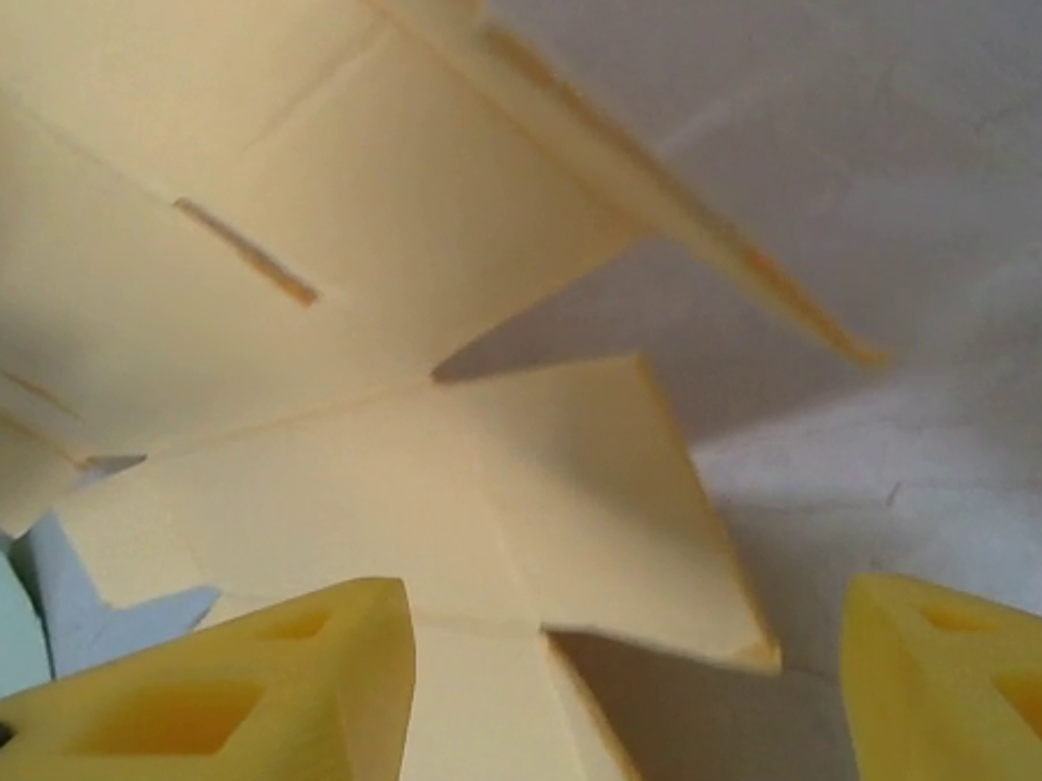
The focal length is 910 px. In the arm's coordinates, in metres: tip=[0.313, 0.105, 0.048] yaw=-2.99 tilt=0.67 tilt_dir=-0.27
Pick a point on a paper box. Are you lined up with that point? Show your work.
Paper box: at (227, 160)
Going straight down, the gripper lands at: (787, 490)
Error right in the image ~ -0.046 m
Error up in the image ~ 0.046 m
Image right, in the arm's axes = (cos(yaw), sin(yaw)) = (cos(-2.99), sin(-2.99)) = (-0.989, -0.151)
Image up, in the arm's axes = (-sin(yaw), cos(yaw)) = (0.151, -0.989)
Move = error right * image right + error up * image up = -0.046 * (-0.989, -0.151) + 0.046 * (0.151, -0.989) = (0.052, -0.039) m
Goal = tip + move = (0.313, 0.105) + (0.052, -0.039) = (0.365, 0.066) m
Length of the move = sqrt(0.052**2 + (-0.039)**2) = 0.065 m
Lined up (within 0.02 m)? 0.065 >= 0.02, so no
